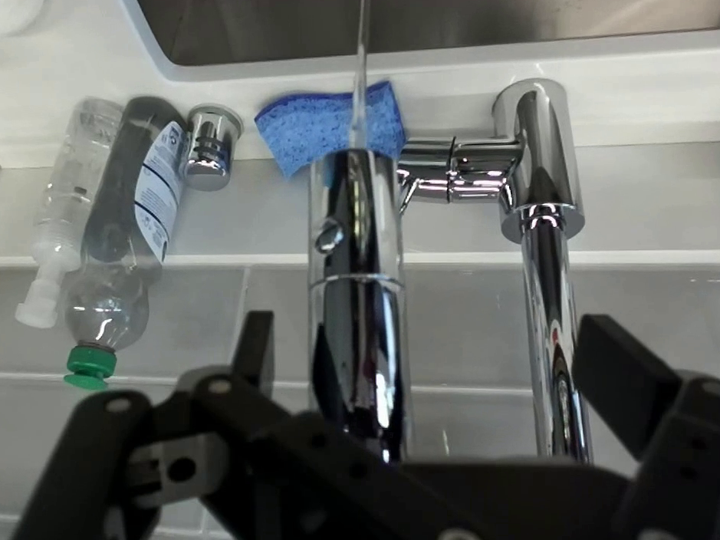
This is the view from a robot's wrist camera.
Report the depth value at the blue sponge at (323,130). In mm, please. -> Estimated at 434 mm.
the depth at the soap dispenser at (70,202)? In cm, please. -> I'd estimate 40.9 cm.
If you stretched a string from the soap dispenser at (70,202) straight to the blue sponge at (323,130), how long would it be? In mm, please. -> About 200 mm, straight-line.
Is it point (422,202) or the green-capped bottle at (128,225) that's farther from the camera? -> Point (422,202) is further away.
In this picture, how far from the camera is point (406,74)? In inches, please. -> Around 16.2 in.
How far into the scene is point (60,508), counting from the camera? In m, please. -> Maybe 0.079 m.
